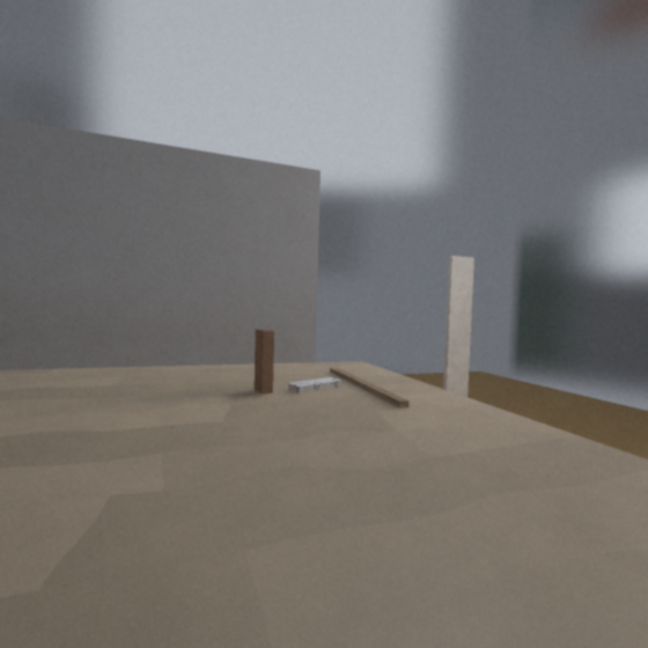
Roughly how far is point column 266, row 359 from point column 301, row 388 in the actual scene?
roughly 51 millimeters
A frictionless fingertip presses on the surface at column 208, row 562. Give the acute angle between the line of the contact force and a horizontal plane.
roughly 90 deg
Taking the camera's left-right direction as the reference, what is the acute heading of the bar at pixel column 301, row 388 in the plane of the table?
roughly 41 deg
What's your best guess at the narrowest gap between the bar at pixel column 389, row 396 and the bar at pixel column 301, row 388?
roughly 20 millimeters
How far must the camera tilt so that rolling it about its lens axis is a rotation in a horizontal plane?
roughly 87 deg
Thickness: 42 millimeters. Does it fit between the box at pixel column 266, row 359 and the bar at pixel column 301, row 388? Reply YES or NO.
NO
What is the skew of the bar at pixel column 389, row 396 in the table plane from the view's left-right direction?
roughly 71 deg
